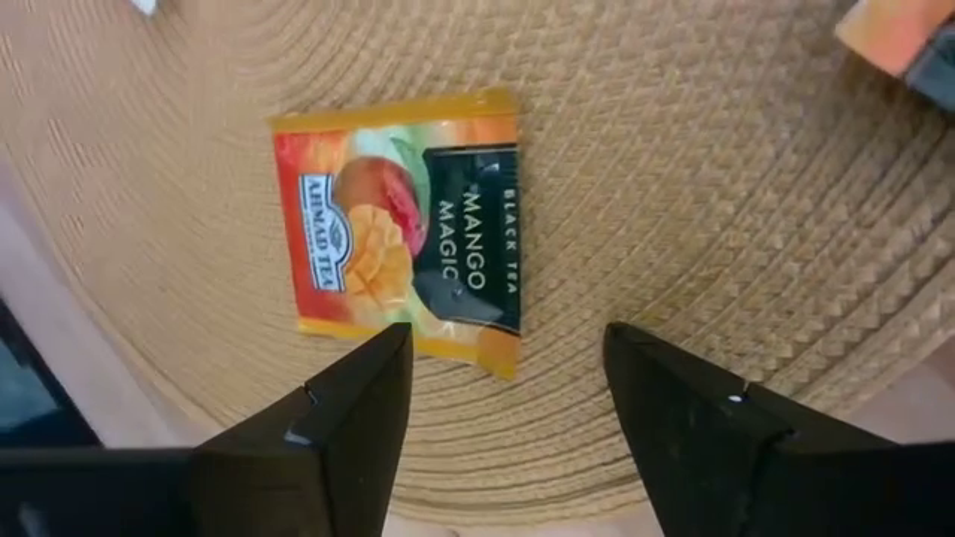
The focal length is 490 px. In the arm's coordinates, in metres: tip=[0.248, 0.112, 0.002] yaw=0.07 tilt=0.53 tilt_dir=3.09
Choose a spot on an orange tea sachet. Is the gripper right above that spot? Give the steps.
Orange tea sachet: at (399, 170)
Where the gripper would land: (541, 330)
Offset right in the image ≈ -0.039 m
Offset up in the image ≈ 0.037 m
Image right, in the arm's axes = (cos(yaw), sin(yaw)) = (cos(0.07), sin(0.07)) = (0.998, 0.070)
Image up, in the arm's axes = (-sin(yaw), cos(yaw)) = (-0.070, 0.998)
Move = offset right × image right + offset up × image up = -0.039 × (0.998, 0.070) + 0.037 × (-0.070, 0.998) = (-0.042, 0.034) m
Target = tip + move = (0.248, 0.112) + (-0.042, 0.034) = (0.206, 0.146) m
Distance to move = √((-0.042)² + 0.034²) = 0.054 m
Lined up (within 0.02 m)? 0.054 ≥ 0.02, so no
